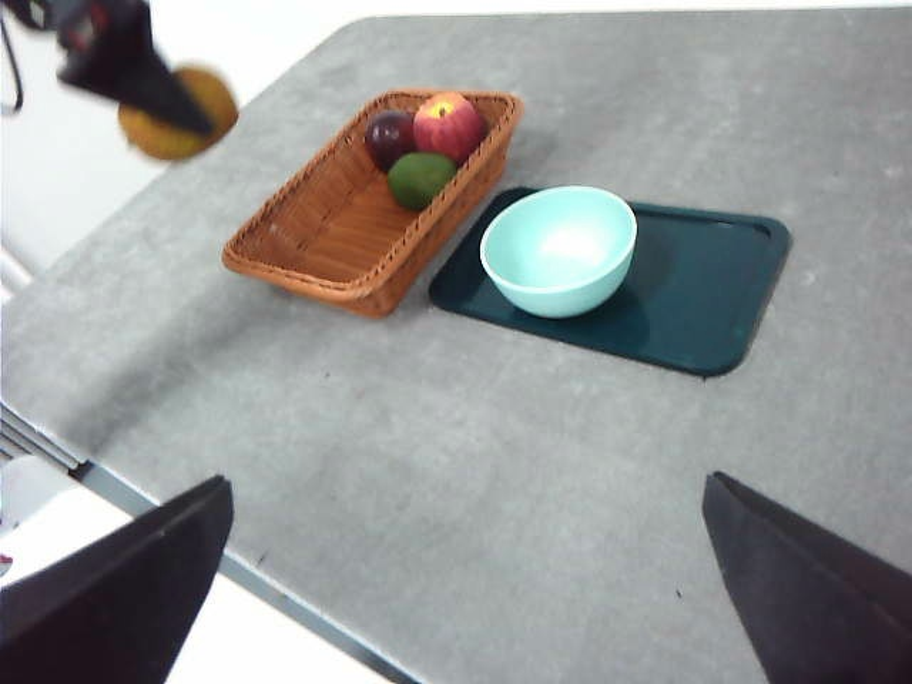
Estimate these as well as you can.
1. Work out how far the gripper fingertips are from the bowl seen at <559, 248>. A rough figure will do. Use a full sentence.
The bowl seen at <559, 248> is located 439 millimetres from the end effector's fingertips.
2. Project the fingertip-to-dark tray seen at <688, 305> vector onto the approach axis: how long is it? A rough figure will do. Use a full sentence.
To be level with the dark tray, the gripper must still advance 358 millimetres.
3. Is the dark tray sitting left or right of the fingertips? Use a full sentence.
With the gripper as reference, the dark tray sits to the right.
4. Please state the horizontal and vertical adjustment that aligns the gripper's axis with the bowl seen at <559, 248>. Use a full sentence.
Aligning the claw with the bowl seen at <559, 248> in the end effector's frame takes 78 millimetres right and 52 millimetres down.
